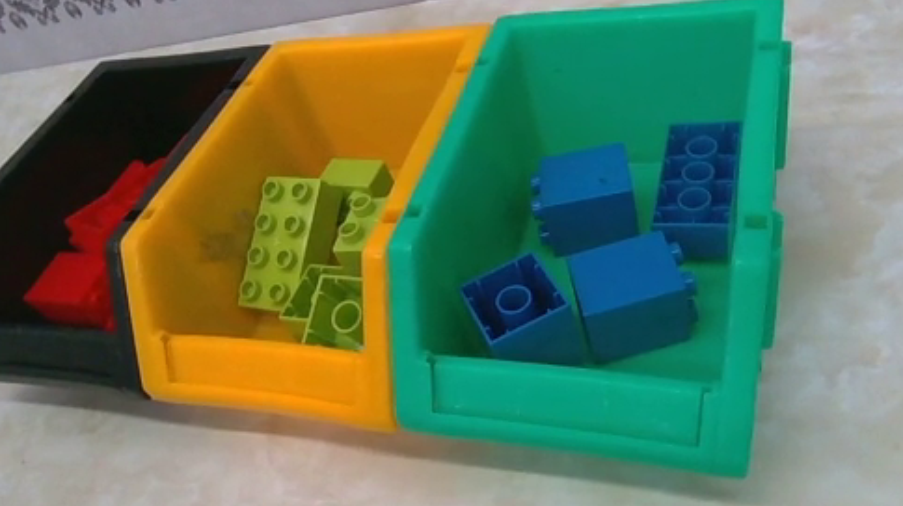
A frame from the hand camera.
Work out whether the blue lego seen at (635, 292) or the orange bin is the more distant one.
the orange bin
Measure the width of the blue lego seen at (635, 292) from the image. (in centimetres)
4.3 centimetres
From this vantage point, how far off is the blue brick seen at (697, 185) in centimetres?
30.3 centimetres
